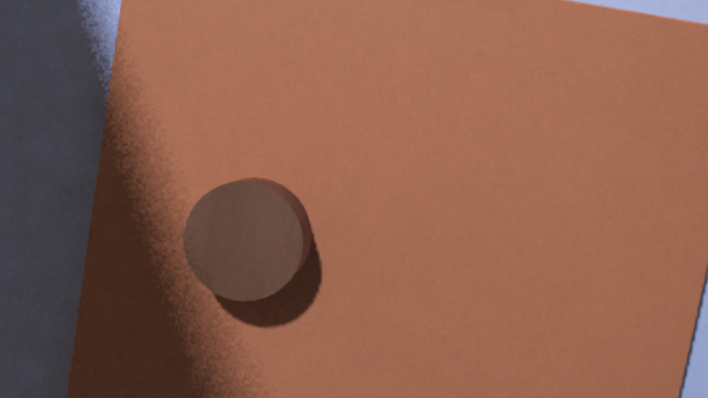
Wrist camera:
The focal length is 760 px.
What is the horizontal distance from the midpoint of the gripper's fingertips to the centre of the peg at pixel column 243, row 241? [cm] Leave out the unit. 5.2
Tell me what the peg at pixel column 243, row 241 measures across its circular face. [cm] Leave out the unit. 3.0
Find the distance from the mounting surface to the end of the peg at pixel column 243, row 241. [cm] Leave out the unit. 1.2
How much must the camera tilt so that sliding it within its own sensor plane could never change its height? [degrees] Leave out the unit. 9
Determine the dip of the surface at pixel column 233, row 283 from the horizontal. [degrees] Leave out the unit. 0
